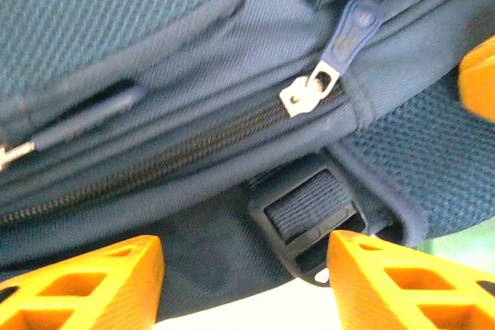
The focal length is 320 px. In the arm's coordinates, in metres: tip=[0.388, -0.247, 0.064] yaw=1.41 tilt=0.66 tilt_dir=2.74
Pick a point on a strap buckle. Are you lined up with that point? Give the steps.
Strap buckle: at (309, 214)
Spot straight below the gripper: (230, 236)
Error right in the image ~ 0.023 m
Error up in the image ~ 0.009 m
Image right, in the arm's axes = (cos(yaw), sin(yaw)) = (cos(1.41), sin(1.41)) = (0.160, 0.987)
Image up, in the arm's axes = (-sin(yaw), cos(yaw)) = (-0.987, 0.160)
Move = error right * image right + error up * image up = 0.023 * (0.160, 0.987) + 0.009 * (-0.987, 0.160) = (-0.005, 0.024) m
Target = tip + move = (0.388, -0.247) + (-0.005, 0.024) = (0.383, -0.223) m
Length of the move = sqrt((-0.005)**2 + 0.024**2) = 0.025 m
Lined up (within 0.02 m)? 0.025 >= 0.02, so no
